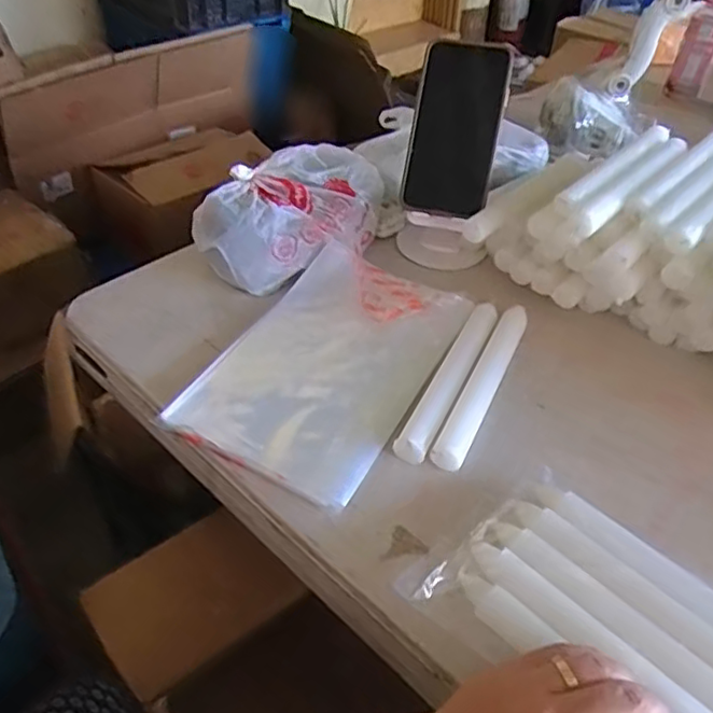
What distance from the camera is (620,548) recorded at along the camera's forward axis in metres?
0.386

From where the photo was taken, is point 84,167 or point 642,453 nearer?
point 642,453

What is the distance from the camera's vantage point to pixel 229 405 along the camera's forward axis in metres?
0.499

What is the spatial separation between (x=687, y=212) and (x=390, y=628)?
0.402m

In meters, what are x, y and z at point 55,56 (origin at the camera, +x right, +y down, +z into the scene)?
(-0.939, -0.936, 2.037)

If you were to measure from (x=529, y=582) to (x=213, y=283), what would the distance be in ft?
1.299

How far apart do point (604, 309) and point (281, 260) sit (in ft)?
1.002

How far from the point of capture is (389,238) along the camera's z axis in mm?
706

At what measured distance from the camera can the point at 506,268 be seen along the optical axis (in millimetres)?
631

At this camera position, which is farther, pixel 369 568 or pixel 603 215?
pixel 603 215

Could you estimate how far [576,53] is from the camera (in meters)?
1.775

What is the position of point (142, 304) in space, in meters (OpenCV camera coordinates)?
(-0.199, -0.049, 0.608)

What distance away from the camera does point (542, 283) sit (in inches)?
24.07

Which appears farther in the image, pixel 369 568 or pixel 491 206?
pixel 491 206

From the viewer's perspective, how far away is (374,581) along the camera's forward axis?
1.328ft

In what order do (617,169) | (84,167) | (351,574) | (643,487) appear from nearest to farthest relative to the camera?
1. (351,574)
2. (643,487)
3. (617,169)
4. (84,167)

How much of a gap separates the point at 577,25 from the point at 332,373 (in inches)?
74.31

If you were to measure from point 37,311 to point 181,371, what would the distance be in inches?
38.01

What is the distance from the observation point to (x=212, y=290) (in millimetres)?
621

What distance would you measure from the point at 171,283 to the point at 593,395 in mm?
396

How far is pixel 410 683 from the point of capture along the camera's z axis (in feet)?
1.270

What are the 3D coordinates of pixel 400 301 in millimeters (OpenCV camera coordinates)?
(40, -51, 601)

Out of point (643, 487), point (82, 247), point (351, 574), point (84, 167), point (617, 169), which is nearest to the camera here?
point (351, 574)
